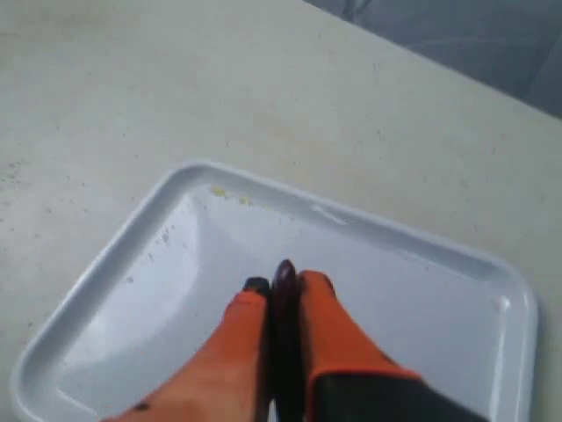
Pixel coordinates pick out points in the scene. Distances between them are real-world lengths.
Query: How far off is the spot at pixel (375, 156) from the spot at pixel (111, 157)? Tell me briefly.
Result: Around 0.21m, point to point.
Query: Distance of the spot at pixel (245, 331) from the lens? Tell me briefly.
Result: About 0.09m.
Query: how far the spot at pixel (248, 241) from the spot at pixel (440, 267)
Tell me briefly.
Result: Close to 0.13m.
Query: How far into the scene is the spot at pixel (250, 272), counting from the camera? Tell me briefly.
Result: Approximately 0.28m.
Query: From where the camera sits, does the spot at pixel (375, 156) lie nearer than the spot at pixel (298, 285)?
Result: No.
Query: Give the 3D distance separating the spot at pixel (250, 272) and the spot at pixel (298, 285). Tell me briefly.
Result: It's about 0.17m.
